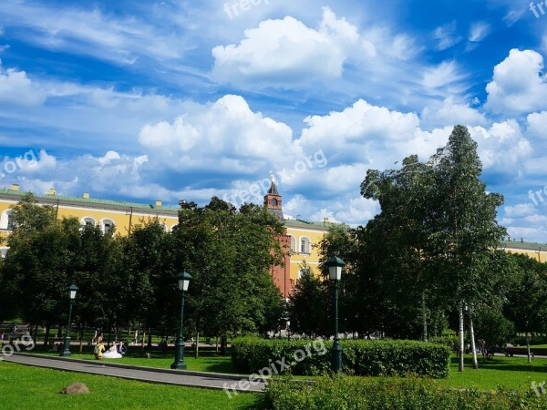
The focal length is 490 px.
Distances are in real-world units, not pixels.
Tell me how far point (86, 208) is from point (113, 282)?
44.8 metres

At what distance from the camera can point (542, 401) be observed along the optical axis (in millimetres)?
8371

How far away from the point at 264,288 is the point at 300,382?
86.6 ft

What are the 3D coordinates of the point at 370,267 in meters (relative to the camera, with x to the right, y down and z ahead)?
(6.32, 4.07, 31.43)

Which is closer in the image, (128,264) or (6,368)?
(6,368)

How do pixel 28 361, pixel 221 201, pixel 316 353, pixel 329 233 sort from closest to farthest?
pixel 316 353 → pixel 28 361 → pixel 329 233 → pixel 221 201

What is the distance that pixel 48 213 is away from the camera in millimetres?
59943

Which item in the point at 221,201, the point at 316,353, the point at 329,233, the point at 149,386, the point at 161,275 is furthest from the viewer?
the point at 221,201

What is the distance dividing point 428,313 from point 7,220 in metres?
56.7

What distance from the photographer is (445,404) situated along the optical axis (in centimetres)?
896

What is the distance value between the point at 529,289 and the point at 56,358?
24.7 meters

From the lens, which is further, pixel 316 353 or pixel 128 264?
pixel 128 264

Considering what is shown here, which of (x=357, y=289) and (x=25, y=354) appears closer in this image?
(x=25, y=354)

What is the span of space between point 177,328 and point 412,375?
17.8 m

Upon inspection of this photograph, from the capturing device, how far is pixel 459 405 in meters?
8.85

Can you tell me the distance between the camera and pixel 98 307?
28.8 meters

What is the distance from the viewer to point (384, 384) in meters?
10.2

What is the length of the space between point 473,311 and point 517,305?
5.70 m

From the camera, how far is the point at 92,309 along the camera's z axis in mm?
29167

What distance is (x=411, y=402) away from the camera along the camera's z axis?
30.3 ft

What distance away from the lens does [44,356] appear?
945 inches

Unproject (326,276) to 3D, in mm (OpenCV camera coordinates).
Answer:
(3976, 5320, 36043)

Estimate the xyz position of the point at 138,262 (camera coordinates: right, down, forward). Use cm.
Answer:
(-757, 325, 2772)
